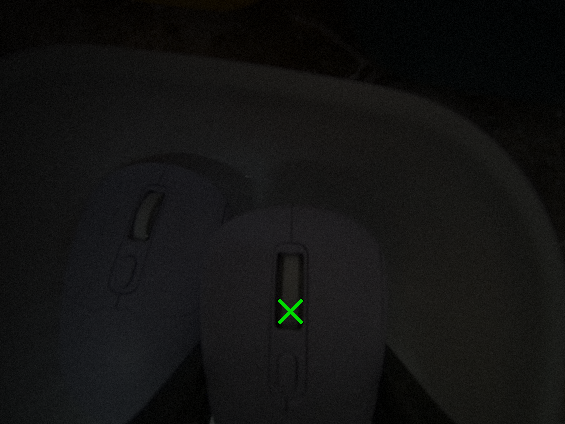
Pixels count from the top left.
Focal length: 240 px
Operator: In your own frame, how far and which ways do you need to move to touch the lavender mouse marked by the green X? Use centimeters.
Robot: 0.1 centimeters to the left, then 3.6 centimeters up, then 1.6 centimeters back.
